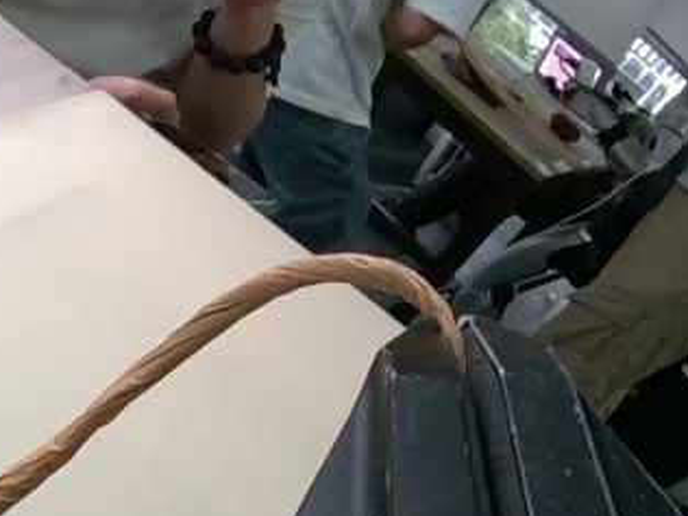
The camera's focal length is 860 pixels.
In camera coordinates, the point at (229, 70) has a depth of 78.0 cm.
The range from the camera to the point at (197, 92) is 80.2 cm.
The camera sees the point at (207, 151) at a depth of 81.7 cm.
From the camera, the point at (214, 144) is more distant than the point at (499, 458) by 77.4 cm.
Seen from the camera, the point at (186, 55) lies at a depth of 89.0 cm.
